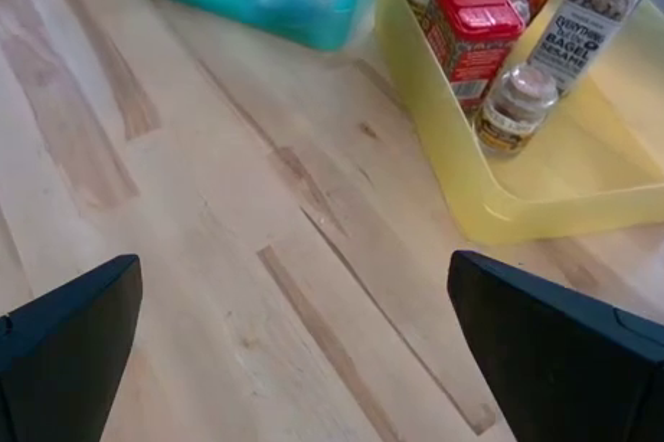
* **lateral correction for the red carton at column 474, row 28:** right
* **fingertips to the yellow tray at column 618, row 167:** 345 mm
* **the red carton at column 474, row 28 approach depth from the gripper tips:** 229 mm
* **Up/down (gripper camera) from the tool axis to the red carton at column 474, row 28:** up
